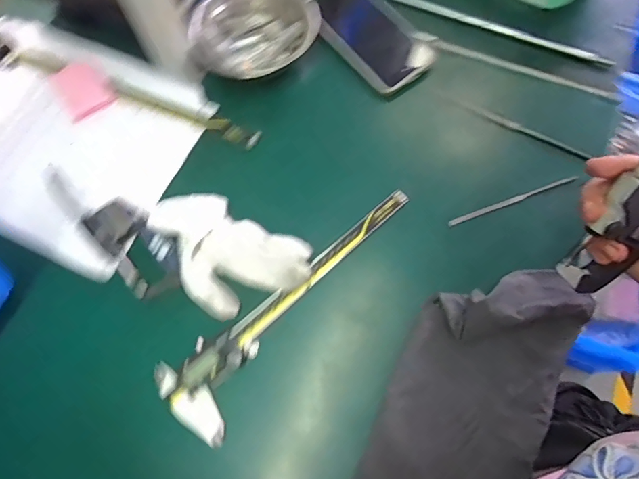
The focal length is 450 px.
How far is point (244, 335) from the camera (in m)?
0.412
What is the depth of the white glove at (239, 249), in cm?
42.6
